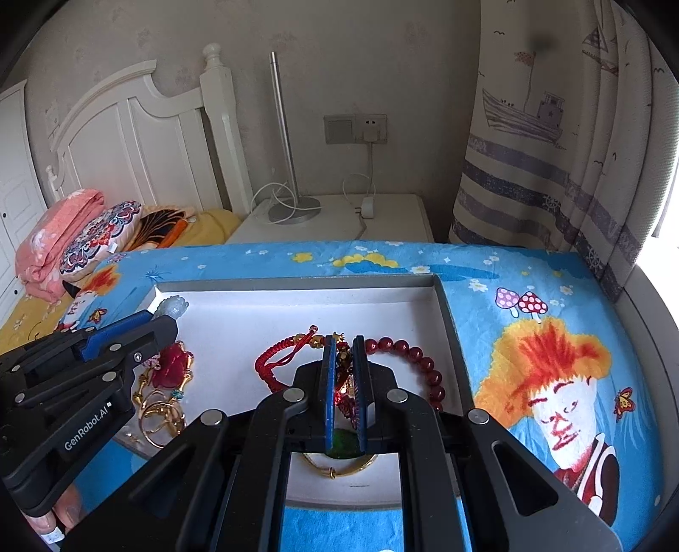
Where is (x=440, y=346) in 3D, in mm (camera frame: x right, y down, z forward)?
(75, 49, 184)

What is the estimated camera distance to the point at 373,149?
0.676 meters

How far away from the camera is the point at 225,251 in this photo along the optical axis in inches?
12.39

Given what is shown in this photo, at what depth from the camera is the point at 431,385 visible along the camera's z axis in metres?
0.161

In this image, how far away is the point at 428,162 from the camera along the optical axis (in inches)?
26.54

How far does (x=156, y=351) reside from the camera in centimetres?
11.3

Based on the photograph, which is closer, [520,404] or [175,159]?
[520,404]

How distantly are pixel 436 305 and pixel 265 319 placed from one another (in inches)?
5.80

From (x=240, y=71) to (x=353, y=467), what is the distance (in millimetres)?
886

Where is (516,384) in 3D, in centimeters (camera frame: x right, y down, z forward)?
(13.3, 7.8, 15.4)

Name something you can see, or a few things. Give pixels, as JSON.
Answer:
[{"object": "red cord bracelet", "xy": [284, 359]}]

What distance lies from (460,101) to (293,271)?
0.665 metres

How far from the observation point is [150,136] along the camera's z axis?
0.634 metres

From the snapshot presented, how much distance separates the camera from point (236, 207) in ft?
2.562

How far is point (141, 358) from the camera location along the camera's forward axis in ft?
0.329

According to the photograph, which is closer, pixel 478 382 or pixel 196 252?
pixel 478 382

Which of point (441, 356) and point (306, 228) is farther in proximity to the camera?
point (306, 228)

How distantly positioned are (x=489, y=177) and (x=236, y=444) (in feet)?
1.666
